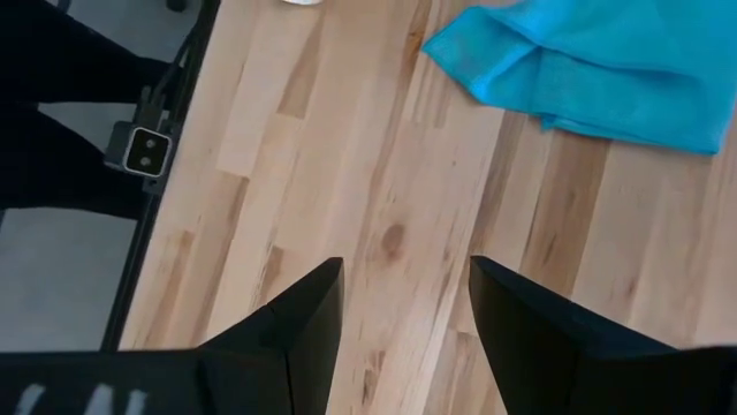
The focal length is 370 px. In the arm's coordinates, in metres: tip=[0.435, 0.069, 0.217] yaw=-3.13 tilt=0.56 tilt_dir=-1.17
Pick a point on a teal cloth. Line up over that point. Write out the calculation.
Teal cloth: pixel (617, 67)
Spot straight below the gripper: (447, 267)
Gap right in the picture ≈ 0.136 m
Gap up in the picture ≈ 0.153 m
Picture right, in the arm's axes = (cos(yaw), sin(yaw)) = (cos(-3.13), sin(-3.13)) = (-1.000, -0.012)
Picture up, in the arm's axes = (-sin(yaw), cos(yaw)) = (0.012, -1.000)
Move = gap right · picture right + gap up · picture up = 0.136 · (-1.000, -0.012) + 0.153 · (0.012, -1.000) = (-0.134, -0.155) m
Goal = tip + move = (0.435, 0.069) + (-0.134, -0.155) = (0.301, -0.086) m
Length of the move = √((-0.134)² + (-0.155)²) = 0.205 m
Lined up before the move (within 0.02 m)? 0.205 ≥ 0.02, so no
